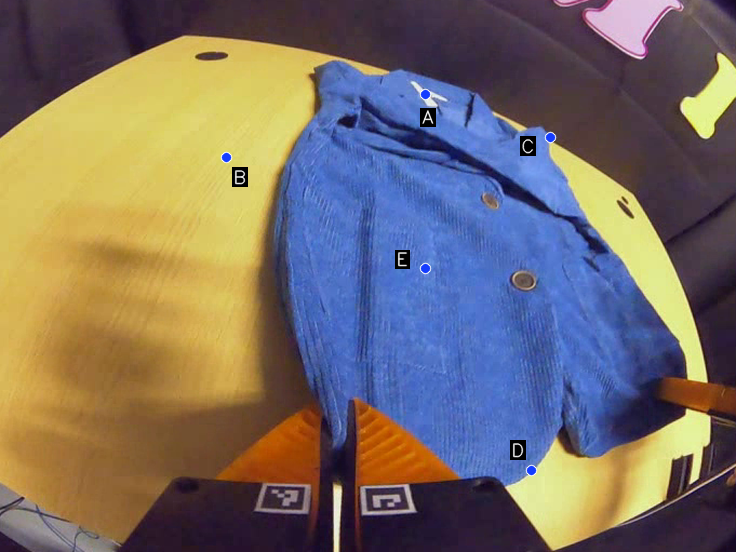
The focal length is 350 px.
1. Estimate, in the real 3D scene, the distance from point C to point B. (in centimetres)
Looks like 65.8 centimeters.
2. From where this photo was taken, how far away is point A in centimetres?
I'd estimate 49.2 centimeters.
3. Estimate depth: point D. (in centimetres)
Close to 17.2 centimeters.
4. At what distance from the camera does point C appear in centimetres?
I'd estimate 61.4 centimeters.
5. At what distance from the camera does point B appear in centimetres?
Close to 28.1 centimeters.
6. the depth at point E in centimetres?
Point E sits about 25.5 centimeters away.
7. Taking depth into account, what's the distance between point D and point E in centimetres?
Roughly 18.1 centimeters in a straight line.
